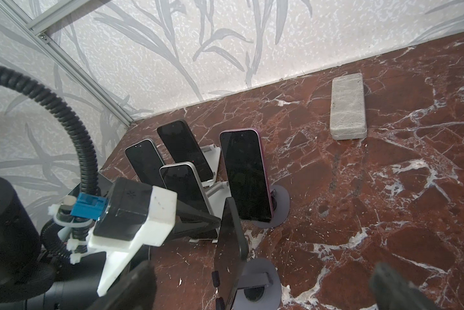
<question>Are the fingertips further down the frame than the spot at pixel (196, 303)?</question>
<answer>No.</answer>
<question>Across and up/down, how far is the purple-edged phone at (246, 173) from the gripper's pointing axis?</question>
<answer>Move 1.1 in left and 3.9 in down.</answer>
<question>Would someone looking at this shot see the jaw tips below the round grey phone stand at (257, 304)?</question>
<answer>No.</answer>
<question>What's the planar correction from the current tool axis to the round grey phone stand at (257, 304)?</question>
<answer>Jog 0.3 in left and 10.0 in down.</answer>
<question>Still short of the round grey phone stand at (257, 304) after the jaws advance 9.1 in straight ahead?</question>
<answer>No</answer>
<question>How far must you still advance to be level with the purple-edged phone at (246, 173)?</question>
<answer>Approximately 9.0 in.</answer>
